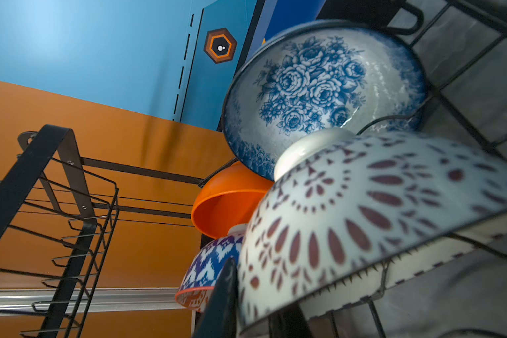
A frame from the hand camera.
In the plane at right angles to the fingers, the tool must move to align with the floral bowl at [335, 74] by 0.064 metres right and 0.056 metres up.
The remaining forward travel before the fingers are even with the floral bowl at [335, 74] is 0.104 metres.
